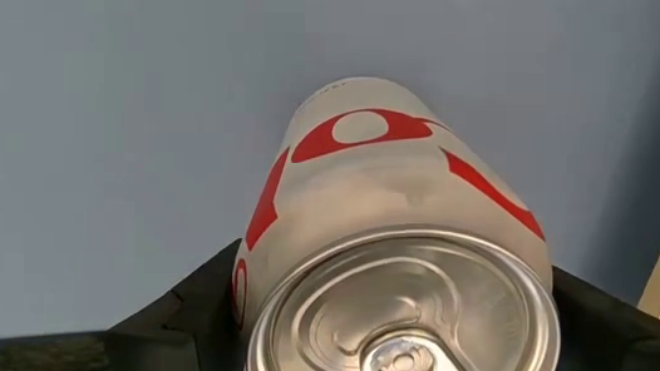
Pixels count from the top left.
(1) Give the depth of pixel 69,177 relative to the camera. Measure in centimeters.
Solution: 17.9 centimeters
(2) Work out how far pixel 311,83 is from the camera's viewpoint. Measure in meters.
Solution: 0.166 meters
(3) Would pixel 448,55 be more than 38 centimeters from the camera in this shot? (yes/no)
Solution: no
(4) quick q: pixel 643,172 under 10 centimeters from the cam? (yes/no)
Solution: no
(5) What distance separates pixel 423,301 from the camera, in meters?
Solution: 0.068 meters
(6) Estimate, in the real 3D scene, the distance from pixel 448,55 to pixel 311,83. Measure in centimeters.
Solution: 5.6 centimeters
